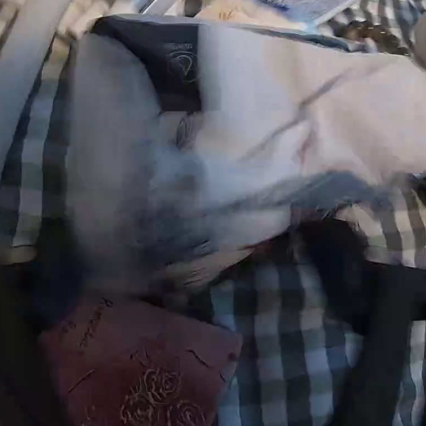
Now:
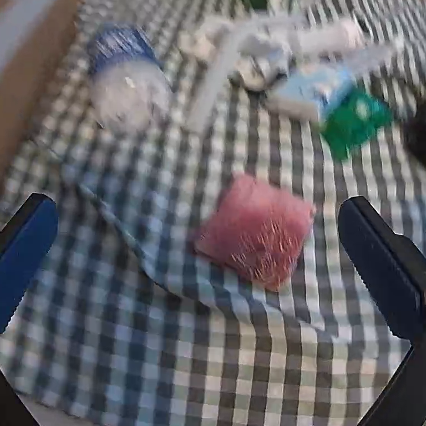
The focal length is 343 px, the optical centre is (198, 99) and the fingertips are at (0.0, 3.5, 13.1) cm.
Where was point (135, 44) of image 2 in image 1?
out of view
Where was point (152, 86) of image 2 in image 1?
out of view
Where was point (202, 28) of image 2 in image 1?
out of view
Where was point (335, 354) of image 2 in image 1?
out of view
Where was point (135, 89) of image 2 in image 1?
out of view
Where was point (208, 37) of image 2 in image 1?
out of view
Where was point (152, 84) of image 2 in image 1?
out of view
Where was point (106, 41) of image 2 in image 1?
out of view
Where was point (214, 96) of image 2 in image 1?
[19, 82]
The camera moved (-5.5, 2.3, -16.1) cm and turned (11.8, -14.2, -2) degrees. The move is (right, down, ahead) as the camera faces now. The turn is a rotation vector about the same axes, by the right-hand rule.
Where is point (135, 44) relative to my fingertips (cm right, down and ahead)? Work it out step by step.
In image 1: out of view, so can't triangulate
Depth ≈ 28.0 cm
Right of the camera ≈ -5.3 cm
Down from the camera ≈ -4.7 cm
From the fingertips = (right, down, depth) - fingertips = (-5.3, -4.7, 28.0) - (0.0, 3.5, 13.1) = (-5.3, -8.2, 14.9) cm
If I closed now, would that point be between the fingertips? no
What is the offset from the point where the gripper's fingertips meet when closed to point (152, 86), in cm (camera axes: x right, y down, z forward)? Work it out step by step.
In image 1: out of view, so can't triangulate
Depth ≈ 27.0 cm
Right of the camera = (x - centre x) · depth / focal length = (152 - 198) · 27.0 / 343 = -3.6 cm
Down from the camera = (y - centre y) · depth / focal length = (86 - 99) · 27.0 / 343 = -1.0 cm
From the fingertips = (right, down, depth) - fingertips = (-3.6, -1.0, 27.0) - (0.0, 3.5, 13.1) = (-3.6, -4.5, 13.9) cm
If I closed now, would that point be between the fingertips? no
